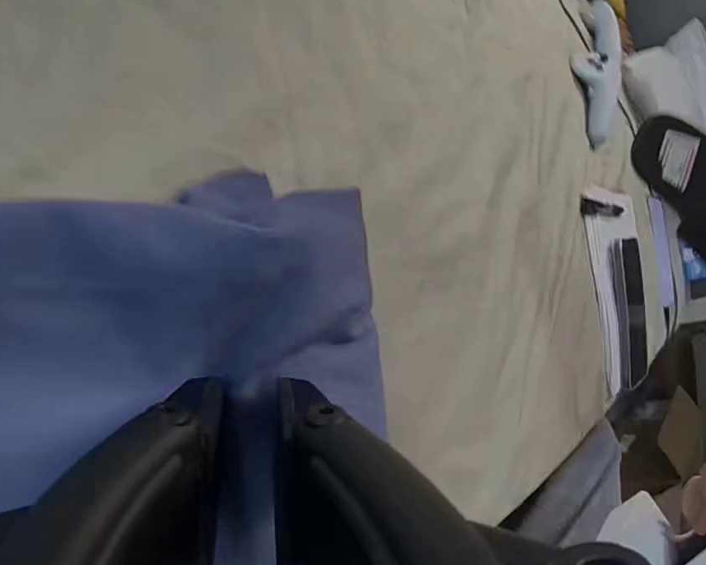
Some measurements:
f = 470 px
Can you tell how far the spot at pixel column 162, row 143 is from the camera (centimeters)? 17.3 centimeters, roughly.
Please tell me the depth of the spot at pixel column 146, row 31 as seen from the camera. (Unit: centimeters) Close to 17.1 centimeters.
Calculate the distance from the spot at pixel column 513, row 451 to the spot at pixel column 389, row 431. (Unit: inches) Estimated: 4.9 inches.
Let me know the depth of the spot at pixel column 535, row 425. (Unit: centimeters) I'd say 33.2 centimeters.
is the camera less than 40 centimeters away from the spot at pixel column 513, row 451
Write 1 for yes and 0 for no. 1
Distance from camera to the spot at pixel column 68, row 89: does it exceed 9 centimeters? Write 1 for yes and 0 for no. 1
